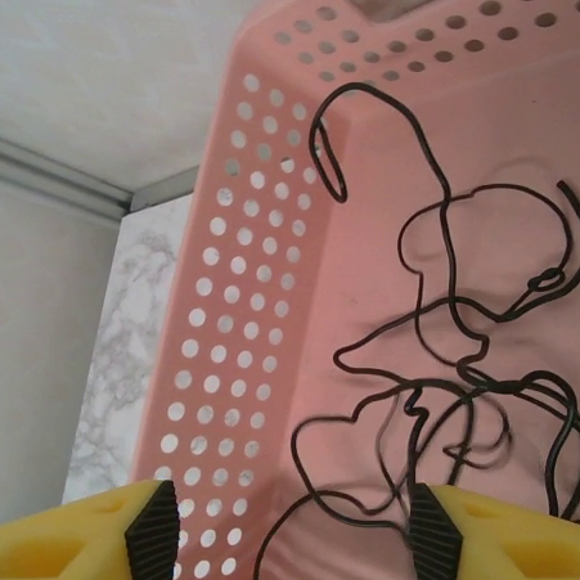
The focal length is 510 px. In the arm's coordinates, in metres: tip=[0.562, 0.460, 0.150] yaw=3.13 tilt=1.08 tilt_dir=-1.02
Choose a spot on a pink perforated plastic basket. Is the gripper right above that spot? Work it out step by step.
Pink perforated plastic basket: at (217, 322)
Spot straight below the gripper: (548, 511)
Offset right in the image ~ -0.119 m
Offset up in the image ~ 0.087 m
Image right, in the arm's axes = (cos(yaw), sin(yaw)) = (cos(3.13), sin(3.13)) = (-1.000, 0.012)
Image up, in the arm's axes = (-sin(yaw), cos(yaw)) = (-0.012, -1.000)
Move = offset right * image right + offset up * image up = -0.119 * (-1.000, 0.012) + 0.087 * (-0.012, -1.000) = (0.118, -0.088) m
New position = tip + move = (0.562, 0.460) + (0.118, -0.088) = (0.680, 0.372) m
Length of the move = sqrt(0.118**2 + (-0.088)**2) = 0.147 m
Lined up (within 0.02 m)? 0.147 >= 0.02, so no
